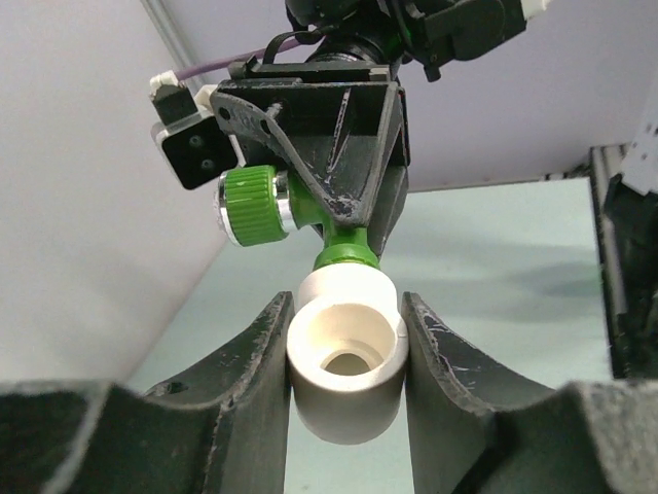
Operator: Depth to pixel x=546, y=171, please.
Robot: roughly 823 mm
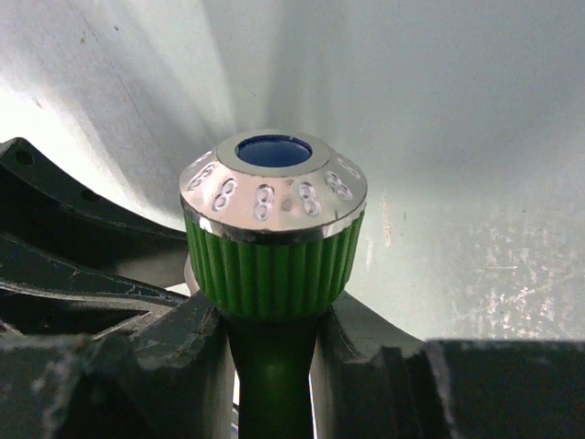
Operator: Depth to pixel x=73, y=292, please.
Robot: roughly 150 mm
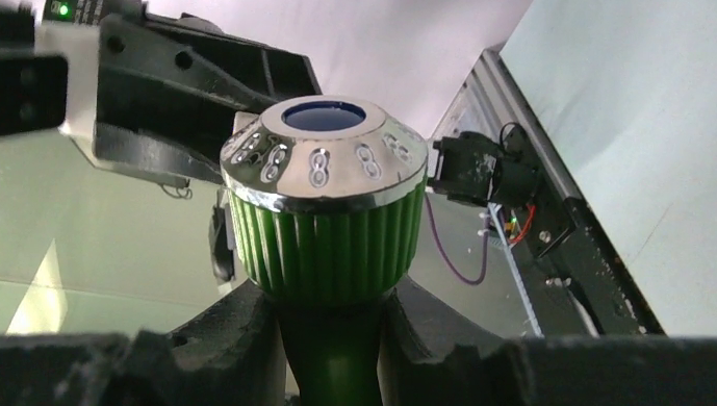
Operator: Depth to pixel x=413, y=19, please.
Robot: roughly 761 mm
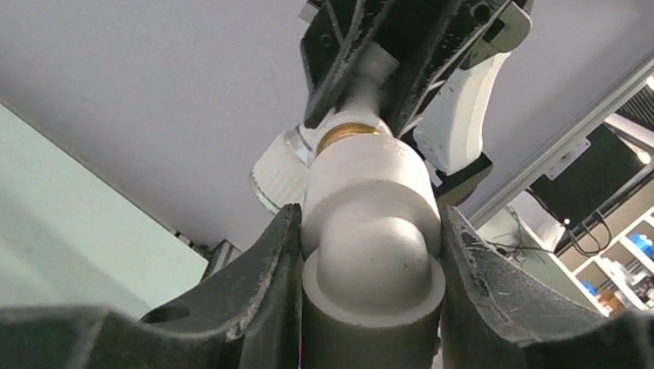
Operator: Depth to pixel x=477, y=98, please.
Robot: roughly 429 mm
